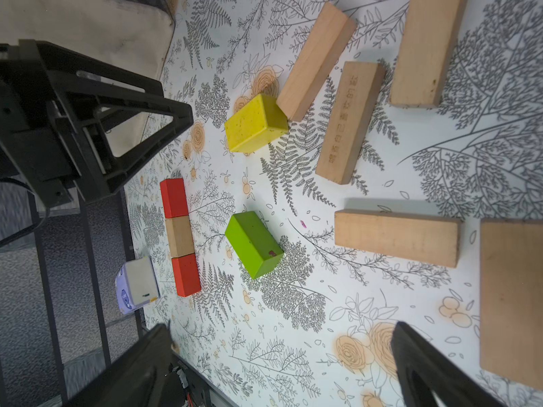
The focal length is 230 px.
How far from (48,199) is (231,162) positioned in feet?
0.581

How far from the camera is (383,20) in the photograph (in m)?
0.150

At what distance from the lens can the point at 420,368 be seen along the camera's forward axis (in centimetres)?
6.5

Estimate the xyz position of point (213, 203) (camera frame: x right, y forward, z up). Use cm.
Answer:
(-8.1, 32.8, 0.0)

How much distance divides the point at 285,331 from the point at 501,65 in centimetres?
26.0

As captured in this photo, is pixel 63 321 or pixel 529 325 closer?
pixel 529 325

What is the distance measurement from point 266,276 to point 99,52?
1.270 feet

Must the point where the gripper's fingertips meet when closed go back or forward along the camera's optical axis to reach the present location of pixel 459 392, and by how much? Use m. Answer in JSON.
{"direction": "back", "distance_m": 0.042}

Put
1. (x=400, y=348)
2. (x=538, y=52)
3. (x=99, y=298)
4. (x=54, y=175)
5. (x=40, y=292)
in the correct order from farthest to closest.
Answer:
(x=99, y=298) → (x=40, y=292) → (x=54, y=175) → (x=538, y=52) → (x=400, y=348)

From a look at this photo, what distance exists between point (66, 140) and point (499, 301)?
0.799 feet

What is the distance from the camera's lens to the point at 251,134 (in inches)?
8.29

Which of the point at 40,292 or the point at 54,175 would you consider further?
the point at 40,292

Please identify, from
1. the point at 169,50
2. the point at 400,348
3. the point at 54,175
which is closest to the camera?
the point at 400,348

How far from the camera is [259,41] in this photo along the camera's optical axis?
0.232 m

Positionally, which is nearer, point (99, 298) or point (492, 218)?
point (492, 218)

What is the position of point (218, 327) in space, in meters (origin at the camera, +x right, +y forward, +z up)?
(-0.083, 0.358, -0.181)

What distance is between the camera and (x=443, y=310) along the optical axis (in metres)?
0.142

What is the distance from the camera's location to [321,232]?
0.665 ft

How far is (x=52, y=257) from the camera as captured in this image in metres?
0.590

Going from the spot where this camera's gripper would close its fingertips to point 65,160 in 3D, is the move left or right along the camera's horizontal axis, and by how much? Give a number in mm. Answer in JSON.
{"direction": "left", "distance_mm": 123}

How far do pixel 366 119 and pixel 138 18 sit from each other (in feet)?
1.196

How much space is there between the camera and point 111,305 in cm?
65.4

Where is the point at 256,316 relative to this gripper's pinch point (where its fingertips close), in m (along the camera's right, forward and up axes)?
(-0.021, 0.189, -0.080)

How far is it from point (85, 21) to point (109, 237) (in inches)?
21.13

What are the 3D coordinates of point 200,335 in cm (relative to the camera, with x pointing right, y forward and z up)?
(-12.6, 40.7, -21.9)

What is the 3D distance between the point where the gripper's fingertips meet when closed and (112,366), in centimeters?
5.7

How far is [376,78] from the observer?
0.485 feet
